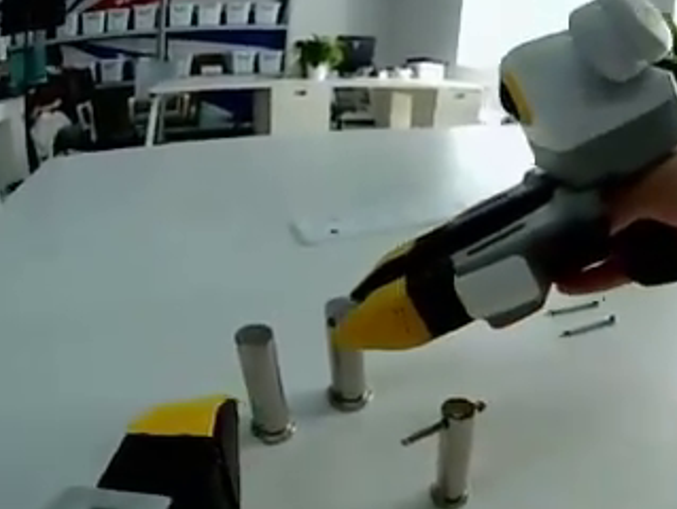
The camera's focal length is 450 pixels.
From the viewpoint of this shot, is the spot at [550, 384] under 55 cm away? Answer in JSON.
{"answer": true}

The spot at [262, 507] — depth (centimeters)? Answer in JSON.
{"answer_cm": 19.0}

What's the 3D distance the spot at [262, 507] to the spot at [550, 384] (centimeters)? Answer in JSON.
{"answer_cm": 18.9}

